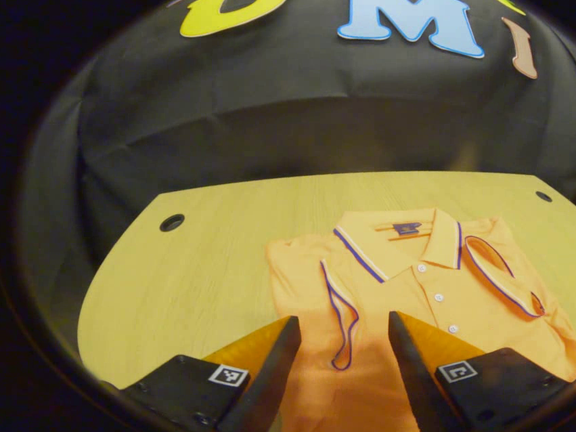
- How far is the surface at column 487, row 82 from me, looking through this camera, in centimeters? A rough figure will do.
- 25 cm
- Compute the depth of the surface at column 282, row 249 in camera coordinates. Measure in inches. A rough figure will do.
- 11 in
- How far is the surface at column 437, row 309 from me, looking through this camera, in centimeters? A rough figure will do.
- 15 cm
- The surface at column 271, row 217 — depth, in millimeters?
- 353 mm
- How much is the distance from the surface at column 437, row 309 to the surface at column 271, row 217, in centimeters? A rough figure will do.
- 28 cm
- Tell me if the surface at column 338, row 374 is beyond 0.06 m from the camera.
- yes
